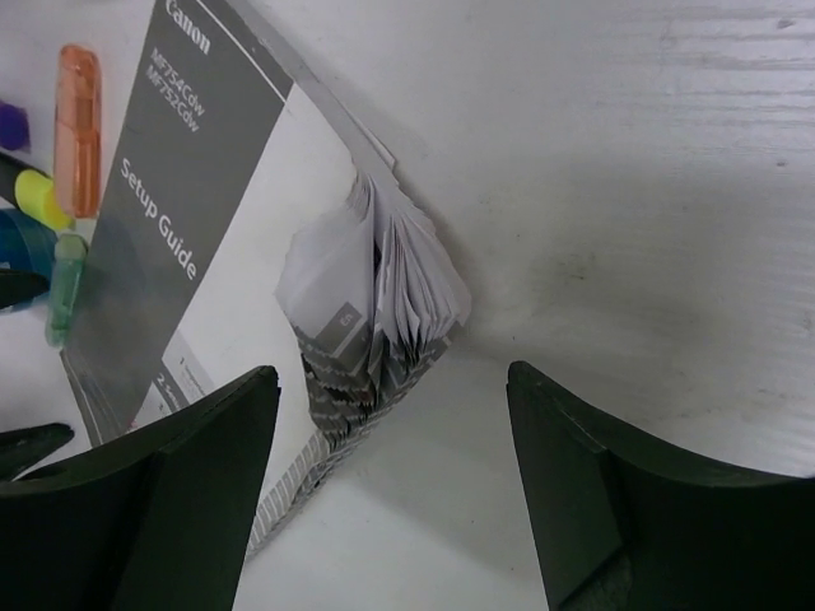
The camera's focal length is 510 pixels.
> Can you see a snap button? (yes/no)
No
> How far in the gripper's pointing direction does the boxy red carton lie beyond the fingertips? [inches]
I don't see the boxy red carton anywhere in the frame.
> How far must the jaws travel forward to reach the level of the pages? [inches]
In the gripper's forward direction, the gap from the tips to the pages measures 0.3 in.
